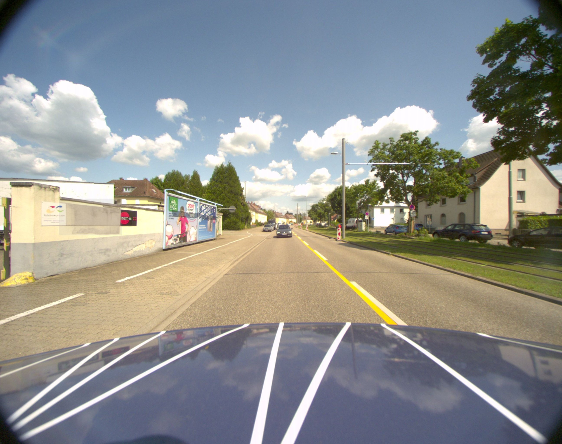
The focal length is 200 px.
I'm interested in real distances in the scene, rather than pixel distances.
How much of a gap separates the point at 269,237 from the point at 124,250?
17163 millimetres

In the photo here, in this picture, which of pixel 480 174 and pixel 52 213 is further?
pixel 480 174

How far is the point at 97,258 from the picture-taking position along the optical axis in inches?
251

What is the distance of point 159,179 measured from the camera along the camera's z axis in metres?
51.1

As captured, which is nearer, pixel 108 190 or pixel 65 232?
pixel 65 232

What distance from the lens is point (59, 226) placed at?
525cm

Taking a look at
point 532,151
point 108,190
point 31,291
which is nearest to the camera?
point 31,291

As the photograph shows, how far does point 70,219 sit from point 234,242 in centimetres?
1183

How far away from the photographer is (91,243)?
20.2ft

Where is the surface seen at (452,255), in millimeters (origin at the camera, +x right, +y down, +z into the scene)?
(9069, 1658, 10492)

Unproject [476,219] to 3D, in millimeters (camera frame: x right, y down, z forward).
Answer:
(26703, -588, 27101)

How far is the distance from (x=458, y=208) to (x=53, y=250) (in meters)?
41.2

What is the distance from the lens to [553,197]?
87.0 ft

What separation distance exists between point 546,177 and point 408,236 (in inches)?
888

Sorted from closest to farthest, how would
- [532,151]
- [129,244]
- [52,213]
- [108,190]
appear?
[52,213]
[129,244]
[532,151]
[108,190]

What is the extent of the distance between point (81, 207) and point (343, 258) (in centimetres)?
958

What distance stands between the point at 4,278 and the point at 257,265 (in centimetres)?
729

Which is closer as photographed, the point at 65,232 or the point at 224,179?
the point at 65,232

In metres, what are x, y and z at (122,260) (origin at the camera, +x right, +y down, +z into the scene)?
(-5.96, 1.36, 7.38)

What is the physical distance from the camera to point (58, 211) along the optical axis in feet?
17.1

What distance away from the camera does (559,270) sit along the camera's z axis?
722 cm

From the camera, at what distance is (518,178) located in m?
26.8

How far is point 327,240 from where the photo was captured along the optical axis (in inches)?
766
